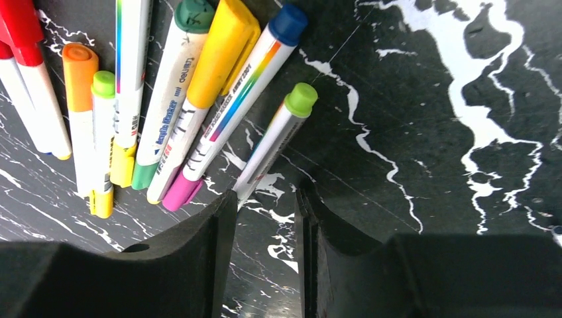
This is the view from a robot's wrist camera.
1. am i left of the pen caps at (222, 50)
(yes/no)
No
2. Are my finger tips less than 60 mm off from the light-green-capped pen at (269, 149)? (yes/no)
Yes
